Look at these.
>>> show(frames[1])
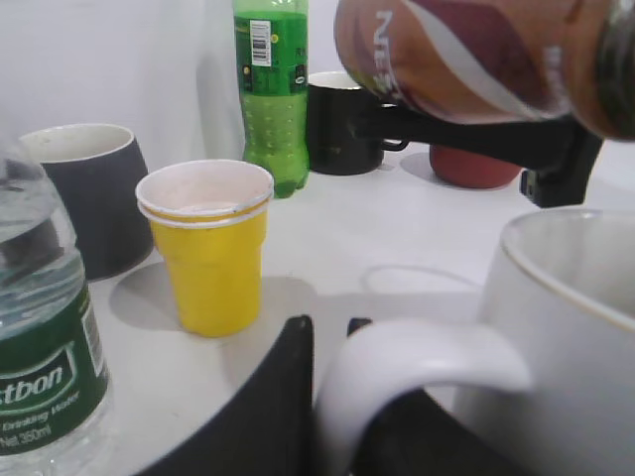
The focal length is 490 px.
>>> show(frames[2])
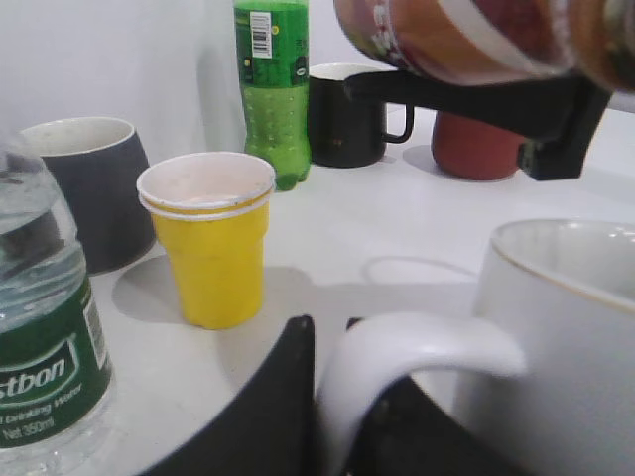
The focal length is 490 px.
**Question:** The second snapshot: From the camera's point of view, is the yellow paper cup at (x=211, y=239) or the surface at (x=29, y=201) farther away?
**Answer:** yellow paper cup at (x=211, y=239)

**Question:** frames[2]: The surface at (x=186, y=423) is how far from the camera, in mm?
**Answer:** 220

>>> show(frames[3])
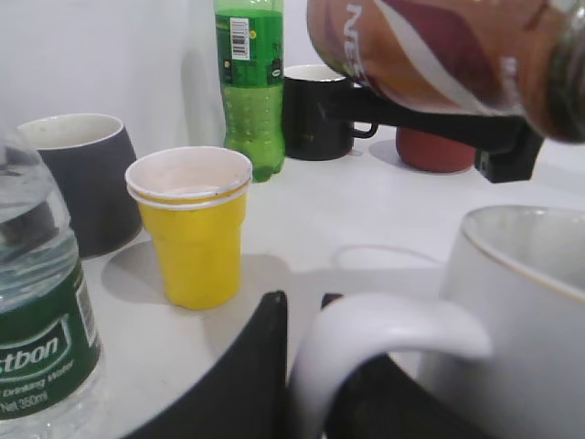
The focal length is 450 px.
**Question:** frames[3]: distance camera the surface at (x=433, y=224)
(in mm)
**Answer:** 368

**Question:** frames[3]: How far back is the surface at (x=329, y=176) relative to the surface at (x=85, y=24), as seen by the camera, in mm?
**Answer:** 65

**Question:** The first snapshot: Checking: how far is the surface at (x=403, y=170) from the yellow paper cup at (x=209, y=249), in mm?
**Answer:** 301

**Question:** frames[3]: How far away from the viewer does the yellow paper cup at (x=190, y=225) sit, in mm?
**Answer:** 241

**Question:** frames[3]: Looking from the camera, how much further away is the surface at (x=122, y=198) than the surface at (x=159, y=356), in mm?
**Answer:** 79

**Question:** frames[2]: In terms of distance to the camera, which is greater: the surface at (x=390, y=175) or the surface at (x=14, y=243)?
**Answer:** surface at (x=390, y=175)

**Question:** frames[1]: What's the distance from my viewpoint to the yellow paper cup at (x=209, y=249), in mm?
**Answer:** 242

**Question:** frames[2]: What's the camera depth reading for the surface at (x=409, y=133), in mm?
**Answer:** 500

